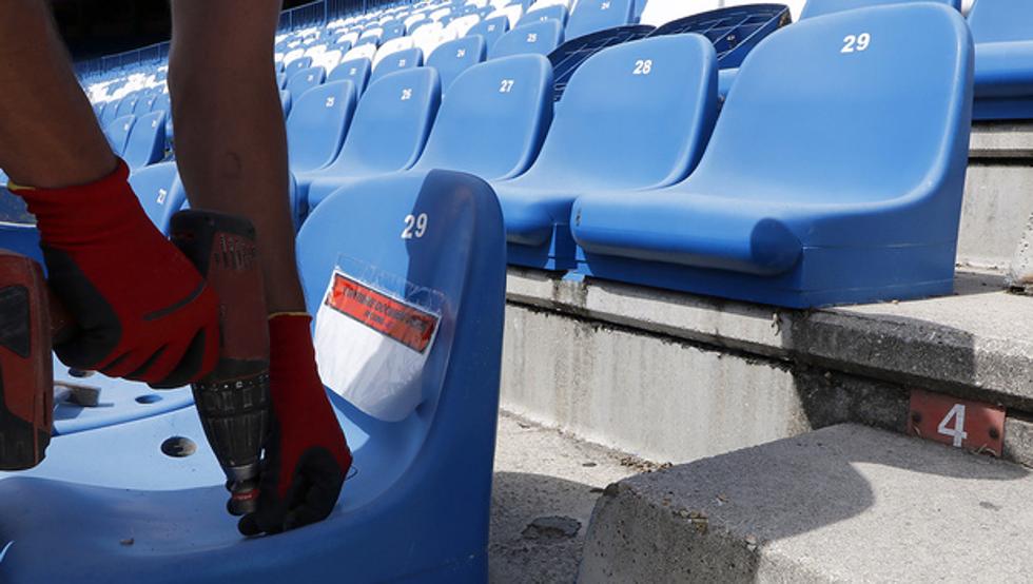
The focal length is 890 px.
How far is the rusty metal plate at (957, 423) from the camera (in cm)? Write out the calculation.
Edge pixels: (908, 413), (1005, 433)
True span ≈ 11.1 cm
Span in the image = √((1005 - 908)² + (433 - 413)²) = 99 px
Distance = focal length · true span / span in the image = 890 · 11.1 / 99 = 99.8 cm
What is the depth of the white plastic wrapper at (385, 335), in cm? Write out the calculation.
Edge pixels: (314, 323), (424, 373)
True span ≈ 12.9 cm
Span in the image = √((424 - 314)² + (373 - 323)²) = 121 px
Distance = focal length · true span / span in the image = 890 · 12.9 / 121 = 94.9 cm
